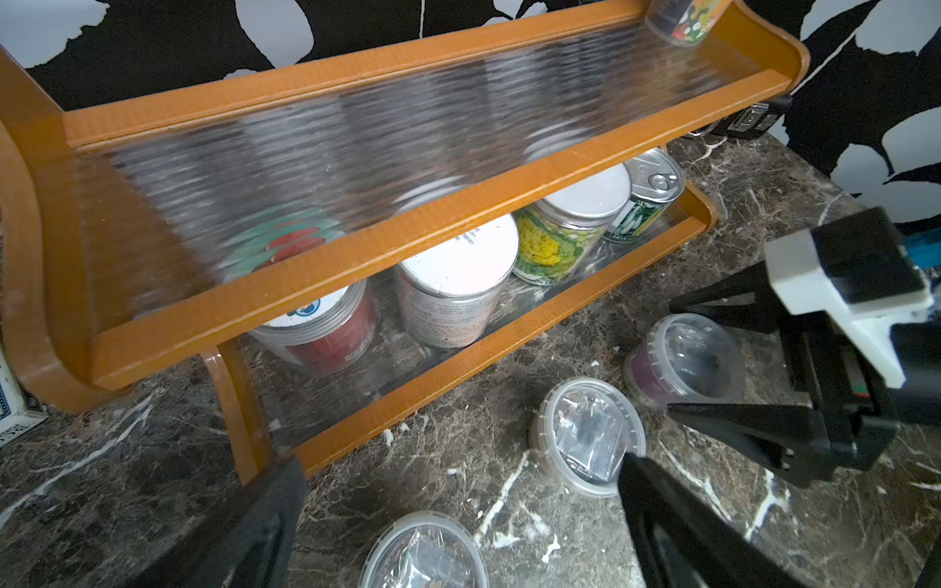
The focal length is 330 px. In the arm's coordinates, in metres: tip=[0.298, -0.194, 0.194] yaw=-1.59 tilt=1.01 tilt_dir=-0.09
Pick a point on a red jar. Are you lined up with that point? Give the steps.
Red jar: at (321, 335)
Spot straight below the gripper: (435, 487)
Offset right in the picture ~ -0.076 m
Offset up in the picture ~ 0.073 m
Picture right, in the arm's axes = (cos(yaw), sin(yaw)) = (cos(-1.59), sin(-1.59)) = (-0.019, -1.000)
Picture up, in the arm's axes = (-sin(yaw), cos(yaw)) = (1.000, -0.019)
Move = offset right * picture right + offset up * picture up = -0.076 * (-0.019, -1.000) + 0.073 * (1.000, -0.019) = (0.074, 0.075) m
New position = tip + move = (0.298, -0.194) + (0.074, 0.075) = (0.372, -0.119) m
Distance to move = sqrt(0.074**2 + 0.075**2) = 0.105 m
Lined up (within 0.02 m)? 0.105 >= 0.02, so no
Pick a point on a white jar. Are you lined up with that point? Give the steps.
White jar: at (449, 282)
Spot straight below the gripper: (435, 487)
Offset right in the picture ~ -0.002 m
Offset up in the picture ~ 0.097 m
Picture right, in the arm's axes = (cos(yaw), sin(yaw)) = (cos(-1.59), sin(-1.59)) = (-0.019, -1.000)
Picture up, in the arm's axes = (-sin(yaw), cos(yaw)) = (1.000, -0.019)
Move = offset right * picture right + offset up * picture up = -0.002 * (-0.019, -1.000) + 0.097 * (1.000, -0.019) = (0.097, 0.000) m
New position = tip + move = (0.298, -0.194) + (0.097, 0.000) = (0.395, -0.194) m
Distance to move = sqrt(0.097**2 + 0.000**2) = 0.097 m
Lined up (within 0.02 m)? 0.097 >= 0.02, so no
